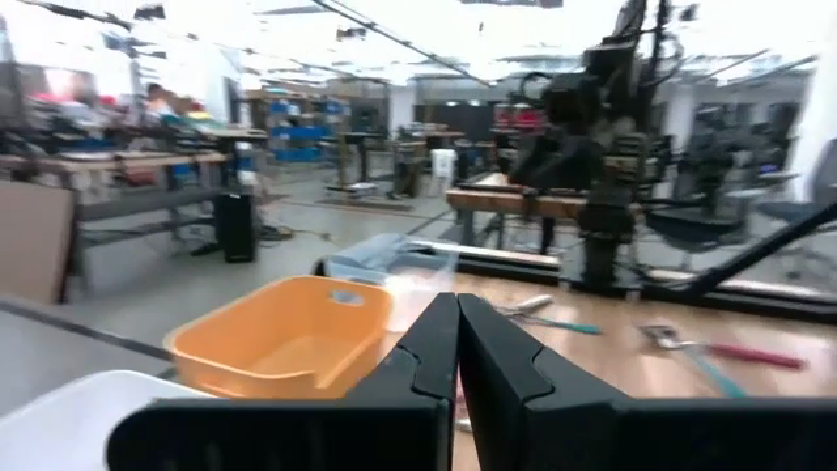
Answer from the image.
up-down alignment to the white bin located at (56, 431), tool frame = Down: 6.2in.
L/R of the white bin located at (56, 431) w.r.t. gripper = Left.
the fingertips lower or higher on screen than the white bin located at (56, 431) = Higher.
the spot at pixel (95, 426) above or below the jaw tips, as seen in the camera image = Below.
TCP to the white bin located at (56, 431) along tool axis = 4.6in.
